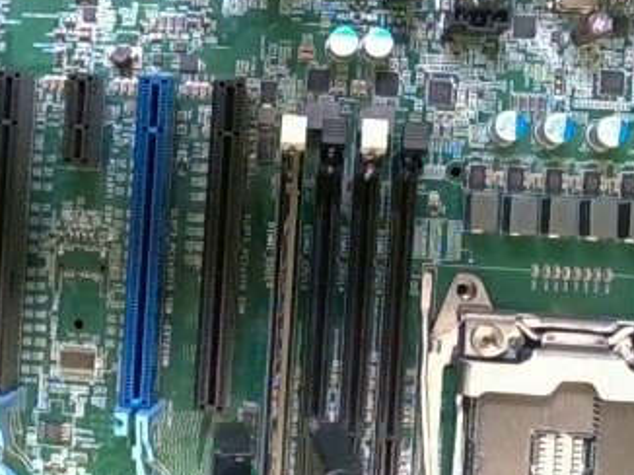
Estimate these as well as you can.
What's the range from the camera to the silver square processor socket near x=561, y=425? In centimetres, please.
The silver square processor socket near x=561, y=425 sits about 21.6 centimetres away.
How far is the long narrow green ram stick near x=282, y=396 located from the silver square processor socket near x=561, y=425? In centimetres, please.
About 7.5 centimetres, straight-line.
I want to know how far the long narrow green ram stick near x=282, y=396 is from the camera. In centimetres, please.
Its depth is about 21.2 centimetres.
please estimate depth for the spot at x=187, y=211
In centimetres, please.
The camera is 21.3 centimetres from the spot at x=187, y=211.
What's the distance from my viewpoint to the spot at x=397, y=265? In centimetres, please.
Estimated at 21.3 centimetres.
